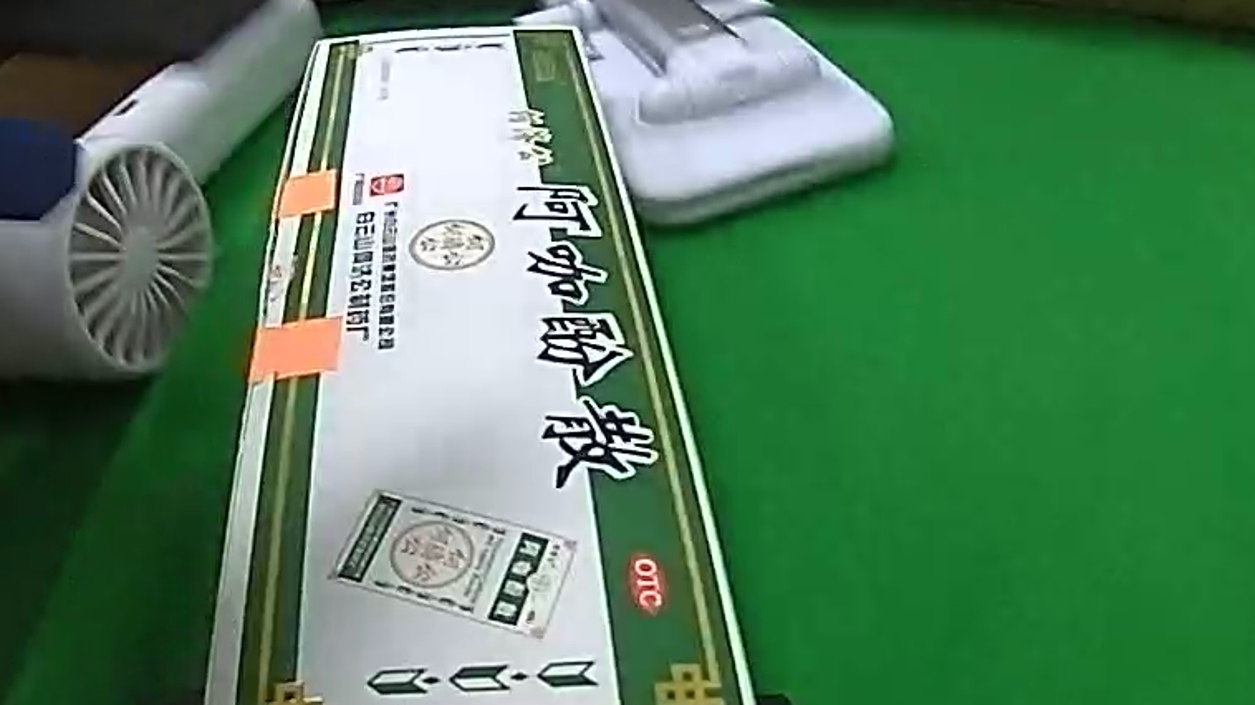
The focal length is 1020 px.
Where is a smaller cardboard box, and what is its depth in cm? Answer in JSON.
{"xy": [474, 623], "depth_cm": 11.2}
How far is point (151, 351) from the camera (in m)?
0.205
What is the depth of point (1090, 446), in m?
0.151
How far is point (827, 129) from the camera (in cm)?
19.9
